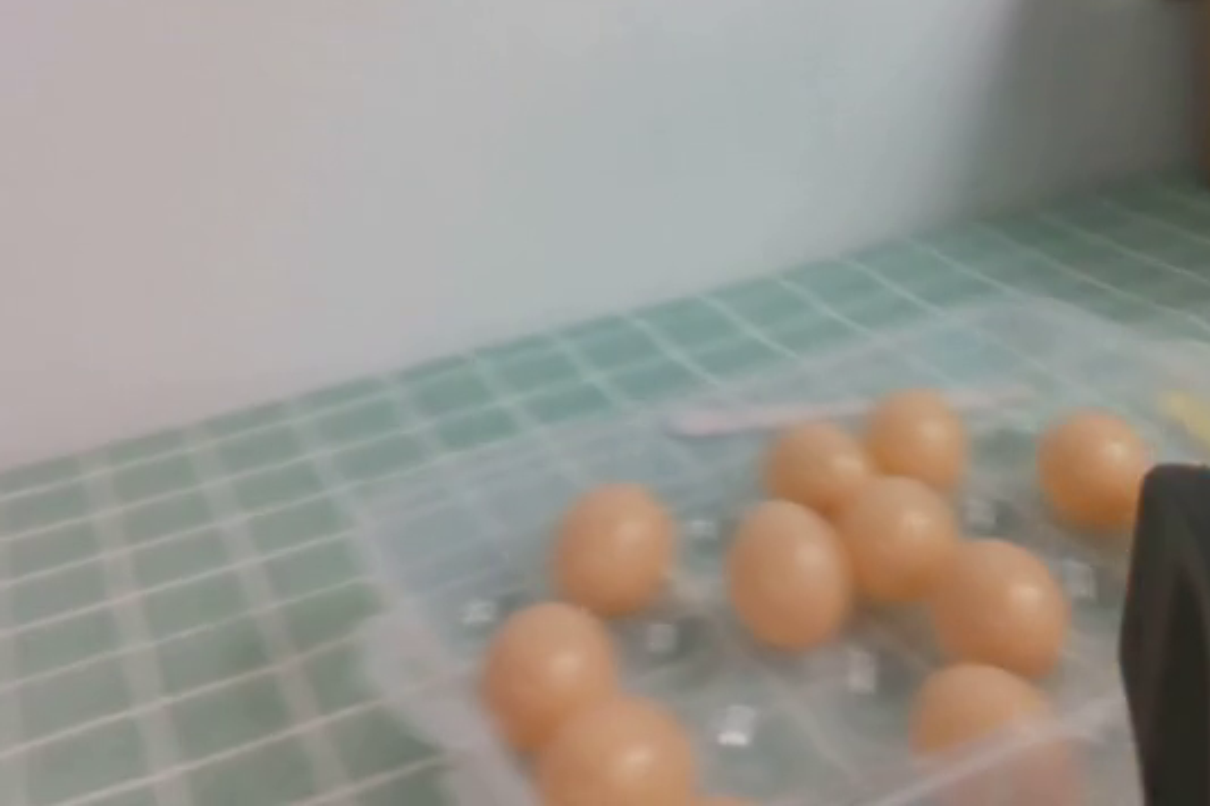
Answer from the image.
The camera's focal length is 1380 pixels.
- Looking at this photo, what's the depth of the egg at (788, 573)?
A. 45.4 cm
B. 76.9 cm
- A.
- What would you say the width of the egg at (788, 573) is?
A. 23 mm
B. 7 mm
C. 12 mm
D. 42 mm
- D.
